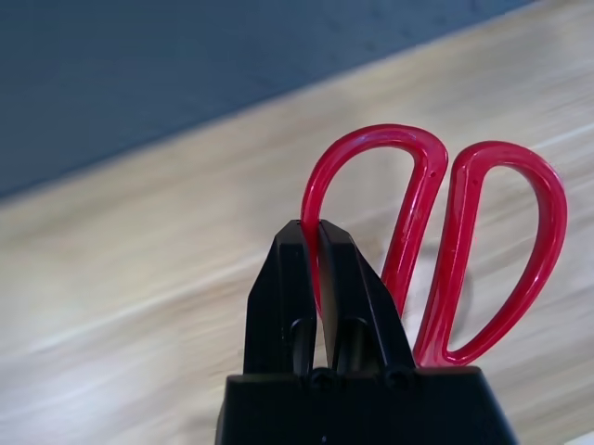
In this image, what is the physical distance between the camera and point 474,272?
0.204m

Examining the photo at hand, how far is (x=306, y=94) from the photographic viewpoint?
0.255 meters

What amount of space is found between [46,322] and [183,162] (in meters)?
0.130

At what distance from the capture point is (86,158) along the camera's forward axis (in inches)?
9.31

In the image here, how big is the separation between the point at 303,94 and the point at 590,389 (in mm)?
232

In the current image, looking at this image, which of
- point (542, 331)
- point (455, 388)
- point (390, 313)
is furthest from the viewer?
point (542, 331)

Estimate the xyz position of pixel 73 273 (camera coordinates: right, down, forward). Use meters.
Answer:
(-0.142, 0.031, 0.233)

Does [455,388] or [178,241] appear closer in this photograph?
[455,388]

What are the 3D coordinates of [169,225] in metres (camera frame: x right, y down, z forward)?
(-0.081, 0.000, 0.236)

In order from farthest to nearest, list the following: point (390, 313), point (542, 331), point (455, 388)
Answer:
point (542, 331)
point (390, 313)
point (455, 388)

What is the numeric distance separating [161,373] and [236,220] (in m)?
0.097

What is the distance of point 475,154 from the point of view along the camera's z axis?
0.433 ft

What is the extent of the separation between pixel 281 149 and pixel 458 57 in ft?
0.445

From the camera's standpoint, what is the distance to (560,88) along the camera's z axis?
0.748ft

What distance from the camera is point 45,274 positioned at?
23.4 cm

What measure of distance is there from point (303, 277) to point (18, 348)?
8.57 inches

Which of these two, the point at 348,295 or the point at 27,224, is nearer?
the point at 348,295

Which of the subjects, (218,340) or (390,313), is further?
(218,340)

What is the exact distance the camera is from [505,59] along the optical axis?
0.787ft

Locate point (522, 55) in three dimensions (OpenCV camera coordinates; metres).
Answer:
(0.149, -0.112, 0.239)

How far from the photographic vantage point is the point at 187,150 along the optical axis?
0.252 meters

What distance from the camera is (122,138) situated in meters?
0.237

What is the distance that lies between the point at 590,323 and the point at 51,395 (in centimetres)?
29.2
